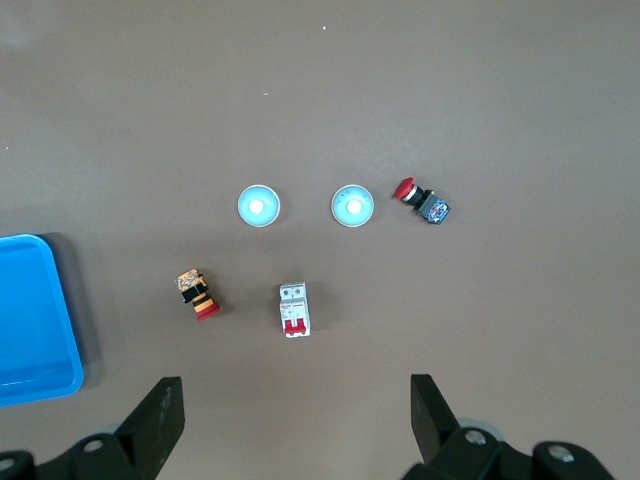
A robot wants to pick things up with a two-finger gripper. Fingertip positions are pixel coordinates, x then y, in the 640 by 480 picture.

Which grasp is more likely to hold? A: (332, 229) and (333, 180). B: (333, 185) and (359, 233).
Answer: B

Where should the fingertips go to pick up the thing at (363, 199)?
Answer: [[337, 228], [366, 183]]

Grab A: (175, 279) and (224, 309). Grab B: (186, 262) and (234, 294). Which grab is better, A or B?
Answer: A

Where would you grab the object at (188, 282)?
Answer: [[184, 269], [216, 315]]

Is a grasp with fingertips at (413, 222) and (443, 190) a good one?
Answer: Yes

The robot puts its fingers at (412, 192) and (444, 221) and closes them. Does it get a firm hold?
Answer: No

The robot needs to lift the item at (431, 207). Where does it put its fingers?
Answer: [[409, 215], [432, 185]]

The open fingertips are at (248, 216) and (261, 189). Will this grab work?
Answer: No

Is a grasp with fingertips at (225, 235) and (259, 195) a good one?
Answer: No

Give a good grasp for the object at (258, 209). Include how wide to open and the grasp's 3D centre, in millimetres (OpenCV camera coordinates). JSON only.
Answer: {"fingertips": [[252, 179], [267, 231]], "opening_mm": 82, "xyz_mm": [-95, -55, 590]}

